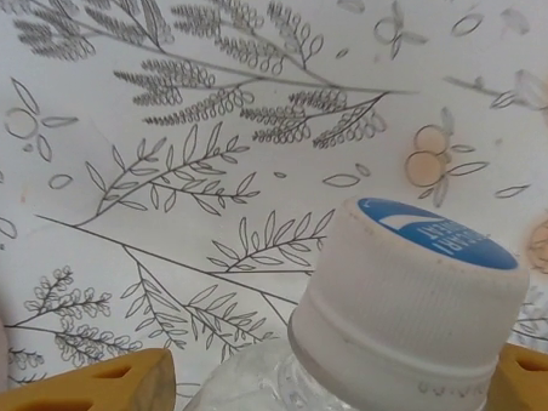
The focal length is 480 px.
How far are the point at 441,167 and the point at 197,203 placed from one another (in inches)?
2.61

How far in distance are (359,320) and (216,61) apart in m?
0.080

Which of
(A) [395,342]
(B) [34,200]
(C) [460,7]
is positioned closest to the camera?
(A) [395,342]

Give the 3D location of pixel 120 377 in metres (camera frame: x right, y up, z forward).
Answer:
(-0.025, -0.028, 0.081)

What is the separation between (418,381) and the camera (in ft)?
0.222

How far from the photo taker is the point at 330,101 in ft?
0.400

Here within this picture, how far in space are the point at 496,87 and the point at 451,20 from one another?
2.1 centimetres

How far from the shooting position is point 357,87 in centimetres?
12.1

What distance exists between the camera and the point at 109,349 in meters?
0.143

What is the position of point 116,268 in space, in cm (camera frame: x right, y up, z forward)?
(-4.3, -1.7, 13.7)

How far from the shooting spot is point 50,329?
0.143 meters

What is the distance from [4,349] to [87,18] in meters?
0.093

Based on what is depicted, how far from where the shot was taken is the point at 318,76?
4.76 inches

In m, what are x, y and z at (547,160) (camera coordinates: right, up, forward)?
(0.073, 0.012, 0.121)

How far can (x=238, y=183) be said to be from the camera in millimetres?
129

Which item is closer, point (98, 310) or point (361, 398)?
point (361, 398)

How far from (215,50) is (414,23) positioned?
0.051 m

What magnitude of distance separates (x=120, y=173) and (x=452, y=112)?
8.9 cm

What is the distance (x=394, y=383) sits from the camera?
0.068m

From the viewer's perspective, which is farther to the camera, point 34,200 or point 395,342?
point 34,200

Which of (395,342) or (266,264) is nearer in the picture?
(395,342)

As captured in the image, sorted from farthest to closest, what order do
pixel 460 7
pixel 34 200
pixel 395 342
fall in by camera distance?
pixel 34 200 > pixel 460 7 > pixel 395 342

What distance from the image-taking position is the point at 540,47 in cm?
11.4
